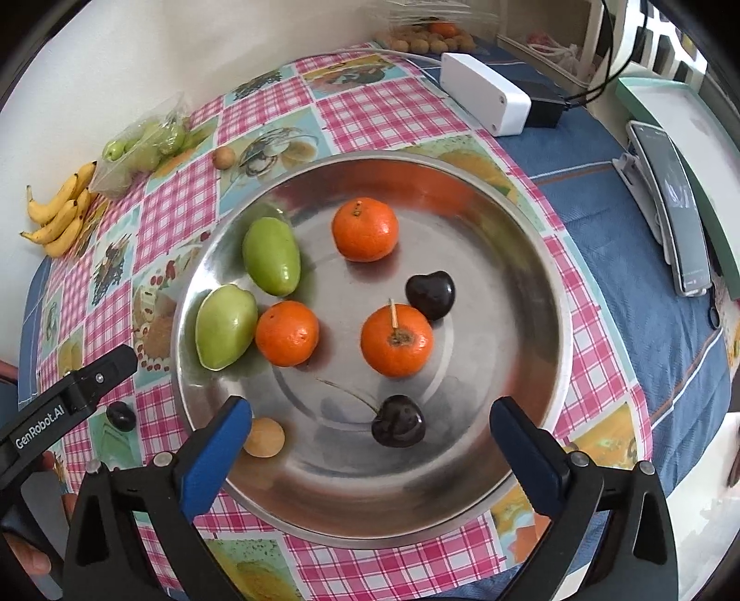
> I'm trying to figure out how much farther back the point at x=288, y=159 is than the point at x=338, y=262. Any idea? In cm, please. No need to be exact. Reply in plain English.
Along the viewing axis, the point at x=288, y=159 lies beyond the point at x=338, y=262 by 4 cm.
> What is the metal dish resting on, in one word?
Tablecloth
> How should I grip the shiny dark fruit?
Close the gripper gently around its sides so that it doesn't get squashed or slip out.
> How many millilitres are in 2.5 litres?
2,500 millilitres
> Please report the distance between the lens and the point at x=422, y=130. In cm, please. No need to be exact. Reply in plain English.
The distance between the camera and the point at x=422, y=130 comes out to 21 cm.
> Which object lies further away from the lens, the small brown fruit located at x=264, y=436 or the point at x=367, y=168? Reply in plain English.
Looking at the small brown fruit located at x=264, y=436 and the point at x=367, y=168, the one further back is the point at x=367, y=168.
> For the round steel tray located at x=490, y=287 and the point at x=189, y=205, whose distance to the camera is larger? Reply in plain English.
Between the round steel tray located at x=490, y=287 and the point at x=189, y=205, the more distant from the lens is the point at x=189, y=205.
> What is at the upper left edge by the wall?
It is a bunch of yellow bananas.
